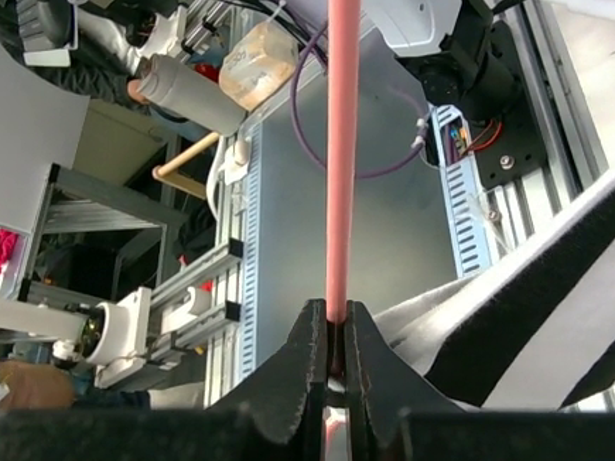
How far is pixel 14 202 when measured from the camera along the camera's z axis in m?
2.020

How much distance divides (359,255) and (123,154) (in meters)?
2.490

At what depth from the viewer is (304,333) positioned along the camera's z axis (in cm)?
11.5

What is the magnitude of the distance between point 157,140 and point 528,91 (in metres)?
2.654

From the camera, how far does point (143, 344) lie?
0.977 metres

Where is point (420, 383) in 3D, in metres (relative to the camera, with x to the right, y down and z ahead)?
(0.018, 0.024, 0.087)

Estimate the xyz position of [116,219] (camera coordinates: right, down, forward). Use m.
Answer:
(-0.792, -0.043, 2.359)

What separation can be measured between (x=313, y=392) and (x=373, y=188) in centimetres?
61.9

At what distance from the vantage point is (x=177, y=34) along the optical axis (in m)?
1.358

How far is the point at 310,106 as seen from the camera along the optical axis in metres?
0.876

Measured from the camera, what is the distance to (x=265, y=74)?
0.951 m

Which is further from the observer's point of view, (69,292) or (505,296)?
(69,292)

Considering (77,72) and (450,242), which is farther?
(77,72)

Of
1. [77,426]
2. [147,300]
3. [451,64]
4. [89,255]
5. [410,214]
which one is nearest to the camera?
[77,426]

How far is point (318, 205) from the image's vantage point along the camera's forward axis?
0.772 metres

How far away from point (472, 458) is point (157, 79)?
3.286ft

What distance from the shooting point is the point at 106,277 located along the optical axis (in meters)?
2.661
